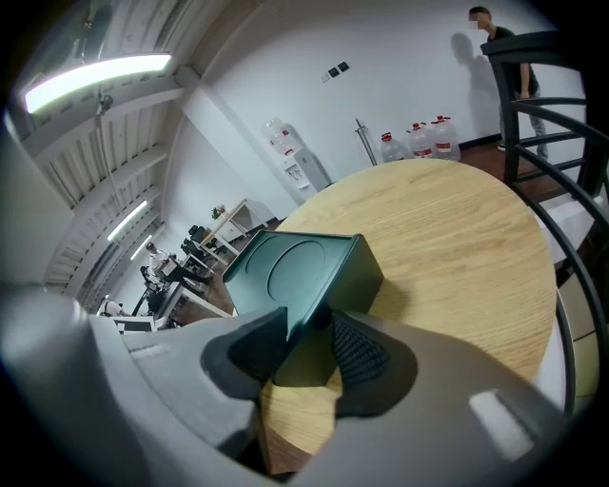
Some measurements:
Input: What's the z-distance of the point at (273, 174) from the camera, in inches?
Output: 69.9in
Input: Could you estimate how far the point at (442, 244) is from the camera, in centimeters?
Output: 15.7cm
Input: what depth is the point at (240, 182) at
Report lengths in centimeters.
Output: 223.7cm
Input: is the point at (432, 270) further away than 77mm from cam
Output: yes
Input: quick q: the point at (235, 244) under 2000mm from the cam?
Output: no
